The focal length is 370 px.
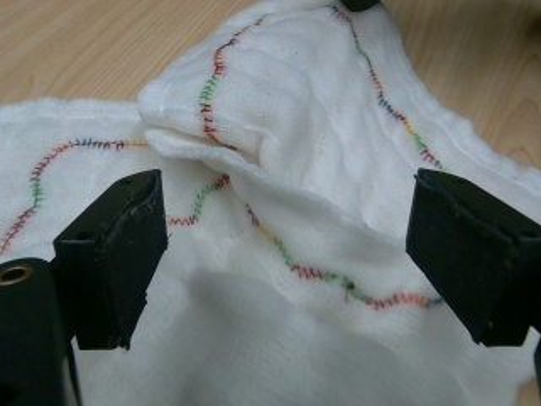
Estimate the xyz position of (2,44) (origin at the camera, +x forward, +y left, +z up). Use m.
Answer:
(0.196, 0.146, 0.086)

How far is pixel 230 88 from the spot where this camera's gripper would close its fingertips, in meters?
0.036

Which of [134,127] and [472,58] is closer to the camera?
[134,127]

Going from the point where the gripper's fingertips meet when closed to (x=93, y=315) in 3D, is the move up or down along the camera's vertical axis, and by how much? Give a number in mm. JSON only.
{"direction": "down", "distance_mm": 27}

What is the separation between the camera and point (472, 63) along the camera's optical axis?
214mm

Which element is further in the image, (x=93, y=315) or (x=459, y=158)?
(x=459, y=158)

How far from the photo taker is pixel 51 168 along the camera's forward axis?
15.9cm

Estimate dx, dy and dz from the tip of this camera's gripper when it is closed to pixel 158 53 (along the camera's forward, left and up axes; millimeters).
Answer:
(92, 65, 78)

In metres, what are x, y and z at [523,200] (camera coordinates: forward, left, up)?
(0.167, -0.114, 0.001)

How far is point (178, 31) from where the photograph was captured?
0.689 ft

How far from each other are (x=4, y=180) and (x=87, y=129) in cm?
4.1

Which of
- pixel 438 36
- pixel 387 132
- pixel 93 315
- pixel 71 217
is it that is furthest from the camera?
pixel 438 36

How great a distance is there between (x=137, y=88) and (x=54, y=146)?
49 millimetres

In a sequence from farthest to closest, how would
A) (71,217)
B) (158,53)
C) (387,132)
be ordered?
(158,53) → (387,132) → (71,217)

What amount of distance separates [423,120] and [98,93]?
0.526 ft

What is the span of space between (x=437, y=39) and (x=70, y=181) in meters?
0.219

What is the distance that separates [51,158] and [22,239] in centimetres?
4.0

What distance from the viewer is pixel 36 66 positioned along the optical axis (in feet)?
0.621

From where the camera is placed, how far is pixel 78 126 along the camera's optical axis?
17.1cm

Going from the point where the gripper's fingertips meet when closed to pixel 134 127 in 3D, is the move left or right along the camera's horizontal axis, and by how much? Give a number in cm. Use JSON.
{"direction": "left", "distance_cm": 6.7}

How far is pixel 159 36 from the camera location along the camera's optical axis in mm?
207

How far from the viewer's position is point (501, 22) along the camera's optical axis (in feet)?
0.777

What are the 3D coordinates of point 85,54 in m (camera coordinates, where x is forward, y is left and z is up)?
(0.196, 0.100, 0.080)

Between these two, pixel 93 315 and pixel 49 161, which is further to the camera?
pixel 49 161

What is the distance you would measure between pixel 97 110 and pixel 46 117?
0.024 metres

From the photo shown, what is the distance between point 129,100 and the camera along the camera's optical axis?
18.1cm

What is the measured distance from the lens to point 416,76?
0.193 metres
